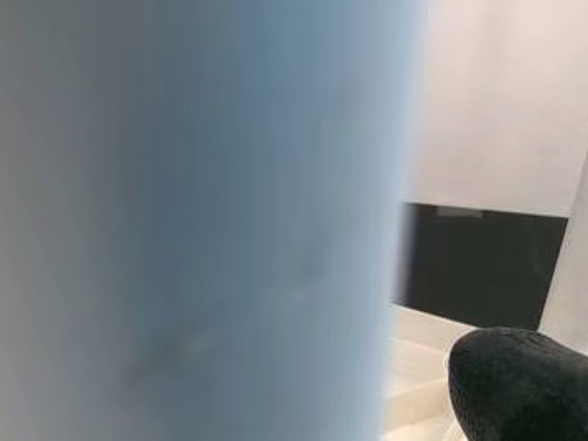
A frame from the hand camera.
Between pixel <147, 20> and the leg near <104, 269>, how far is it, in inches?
0.7 in
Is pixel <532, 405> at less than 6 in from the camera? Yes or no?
Yes
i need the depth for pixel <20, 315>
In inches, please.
1.8 in
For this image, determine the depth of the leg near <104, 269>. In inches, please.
1.8 in
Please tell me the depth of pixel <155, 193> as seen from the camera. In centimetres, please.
4.6 cm
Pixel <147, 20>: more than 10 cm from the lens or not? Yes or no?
No
